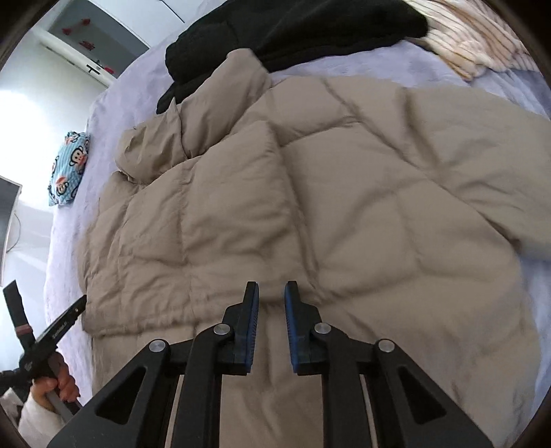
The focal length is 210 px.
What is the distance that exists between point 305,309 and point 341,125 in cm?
13.4

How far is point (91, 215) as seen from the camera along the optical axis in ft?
1.121

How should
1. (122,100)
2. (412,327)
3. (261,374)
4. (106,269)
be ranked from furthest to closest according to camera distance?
(122,100) > (106,269) > (261,374) > (412,327)

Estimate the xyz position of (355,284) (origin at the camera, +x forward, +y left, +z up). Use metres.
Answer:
(0.106, -0.046, -0.027)

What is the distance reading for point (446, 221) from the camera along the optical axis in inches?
3.54

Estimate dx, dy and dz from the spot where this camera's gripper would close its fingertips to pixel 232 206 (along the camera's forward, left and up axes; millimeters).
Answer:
(8, 26, 55)

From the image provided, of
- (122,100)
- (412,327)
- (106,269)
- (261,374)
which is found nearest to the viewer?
(412,327)

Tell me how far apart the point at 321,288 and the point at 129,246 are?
17.9cm

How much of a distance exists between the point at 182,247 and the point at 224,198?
0.052 metres

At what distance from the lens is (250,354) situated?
0.071 metres

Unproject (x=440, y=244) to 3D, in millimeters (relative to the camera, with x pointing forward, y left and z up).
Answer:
(89, -93, -6)

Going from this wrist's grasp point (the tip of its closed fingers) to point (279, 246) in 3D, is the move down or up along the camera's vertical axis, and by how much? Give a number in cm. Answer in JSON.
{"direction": "up", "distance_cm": 2.9}

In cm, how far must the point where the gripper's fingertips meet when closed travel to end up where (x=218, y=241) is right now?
5.0

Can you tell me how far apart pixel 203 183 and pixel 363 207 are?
11.5 centimetres

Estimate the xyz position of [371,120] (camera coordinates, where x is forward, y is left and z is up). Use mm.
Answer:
(131, -75, 85)

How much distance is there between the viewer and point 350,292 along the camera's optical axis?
107mm

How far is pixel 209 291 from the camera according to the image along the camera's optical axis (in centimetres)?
13.9

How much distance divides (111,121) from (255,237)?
0.713 metres

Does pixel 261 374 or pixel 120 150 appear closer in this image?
pixel 261 374

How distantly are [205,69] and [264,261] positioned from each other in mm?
312

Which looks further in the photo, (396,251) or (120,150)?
(120,150)

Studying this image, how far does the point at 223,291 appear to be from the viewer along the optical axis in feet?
0.441

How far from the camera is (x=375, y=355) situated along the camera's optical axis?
63 millimetres

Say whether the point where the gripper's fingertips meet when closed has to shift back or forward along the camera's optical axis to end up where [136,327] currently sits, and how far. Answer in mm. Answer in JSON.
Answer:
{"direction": "forward", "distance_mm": 27}

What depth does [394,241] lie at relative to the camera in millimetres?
104

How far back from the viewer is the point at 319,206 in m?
0.130

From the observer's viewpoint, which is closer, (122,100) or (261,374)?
(261,374)
